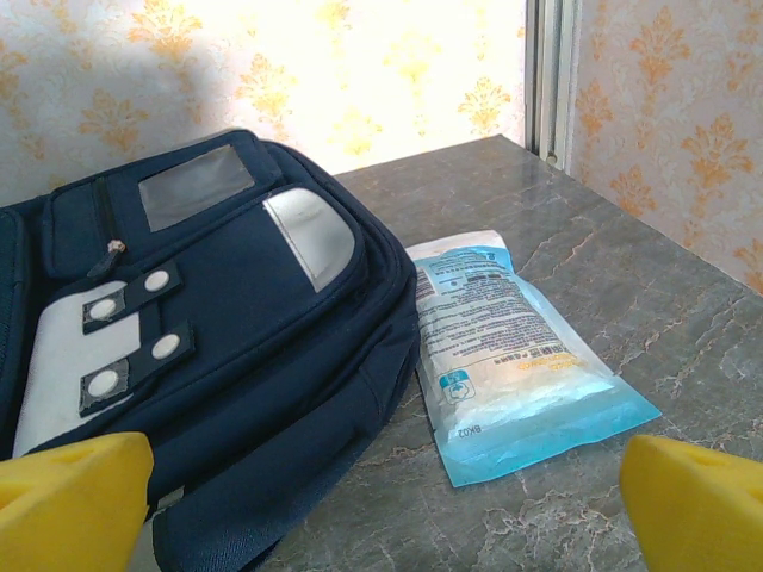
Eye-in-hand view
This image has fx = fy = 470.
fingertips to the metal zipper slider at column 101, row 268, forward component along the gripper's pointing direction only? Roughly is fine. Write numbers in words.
nineteen centimetres

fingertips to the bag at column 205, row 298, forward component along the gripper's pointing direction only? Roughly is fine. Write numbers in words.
fifteen centimetres

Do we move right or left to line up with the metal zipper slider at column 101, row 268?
left

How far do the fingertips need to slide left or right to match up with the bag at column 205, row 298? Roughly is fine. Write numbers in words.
left: ten centimetres

